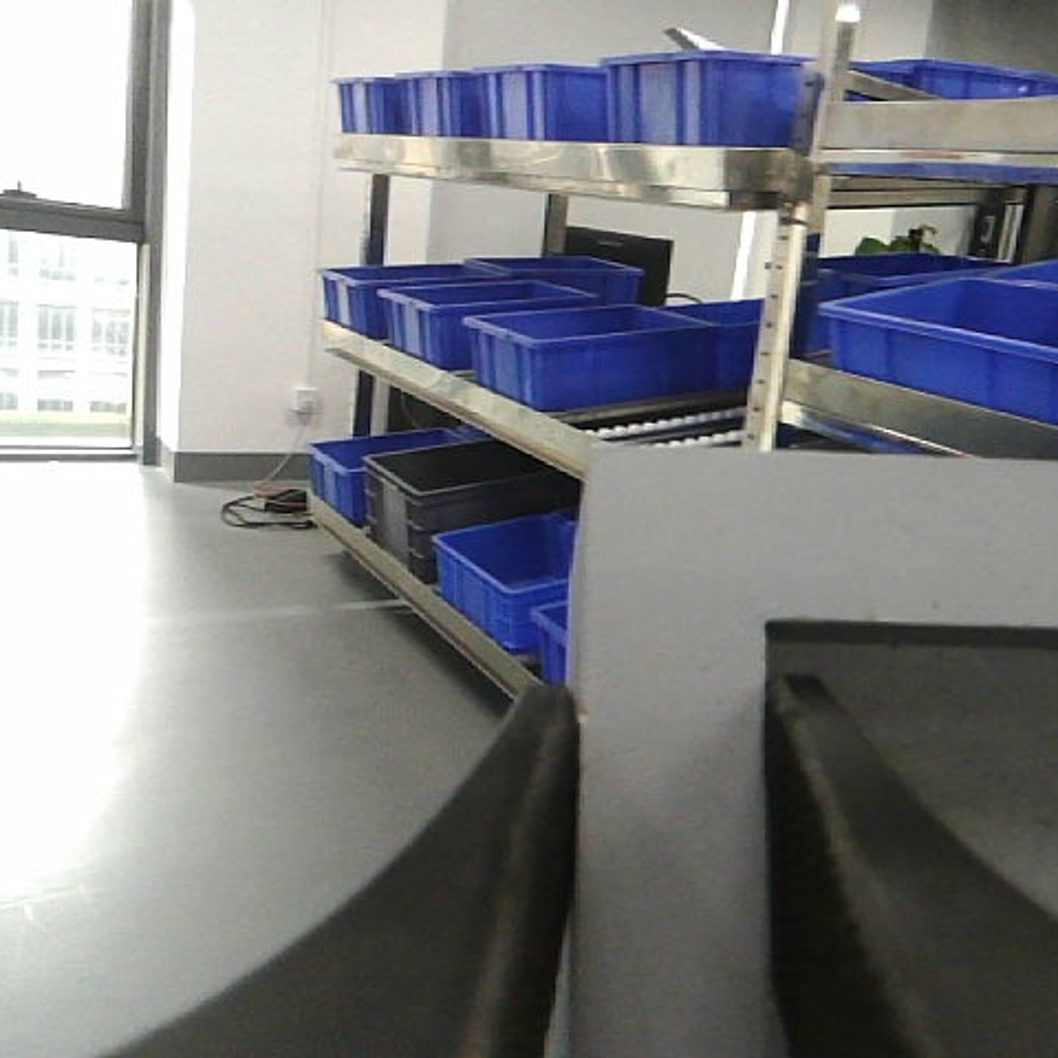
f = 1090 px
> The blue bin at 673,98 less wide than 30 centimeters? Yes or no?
Yes
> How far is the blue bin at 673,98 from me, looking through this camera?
185.5 centimeters
